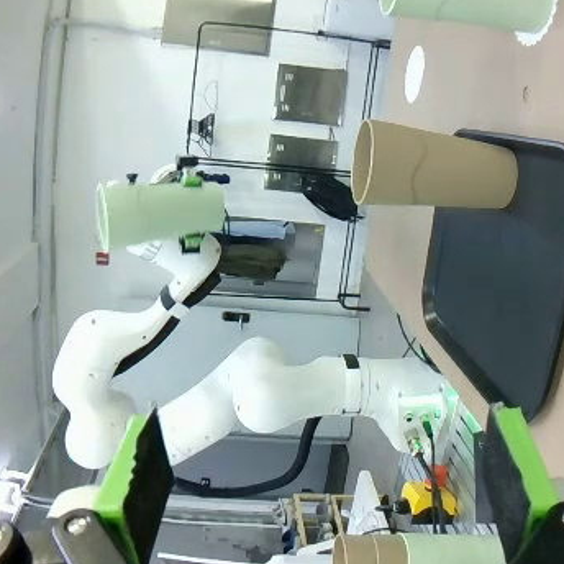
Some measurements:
Could you tell me whether the brown-tan cup at 405,164 would fit into a gap 100 millimeters wide? Write 1 for yes and 0 for no.
Answer: 1
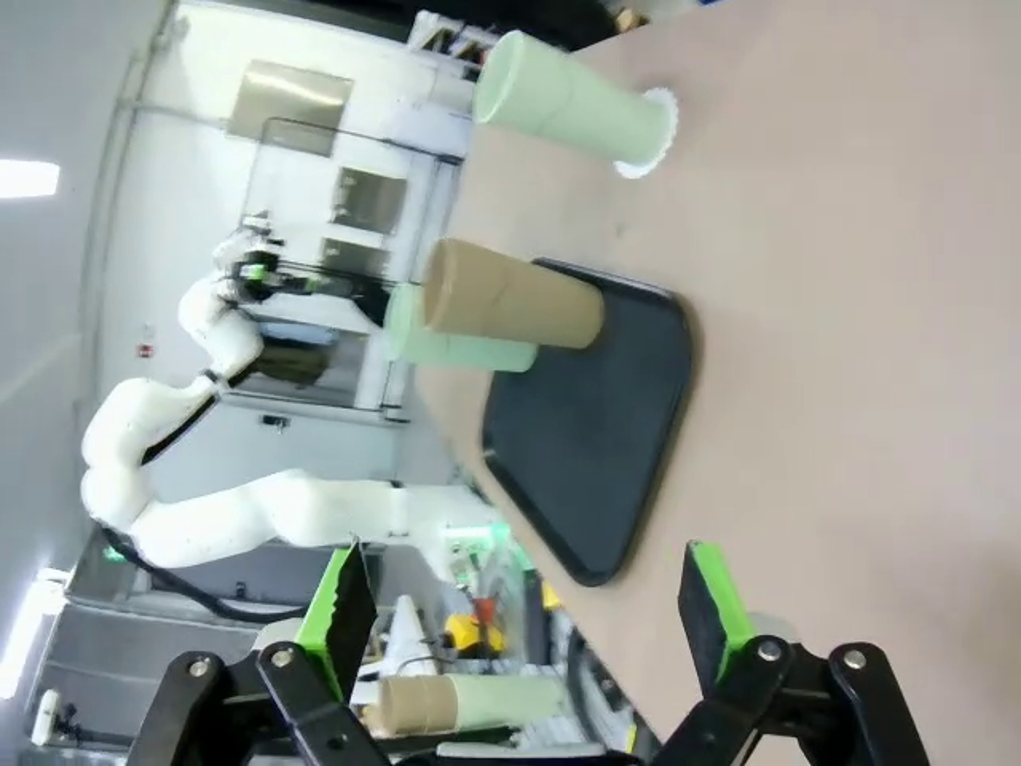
Could you tell me whether the brown cup at 487,294 would fit into a gap 50 millimeters wide? Write 1 for yes and 0 for no.
Answer: 0
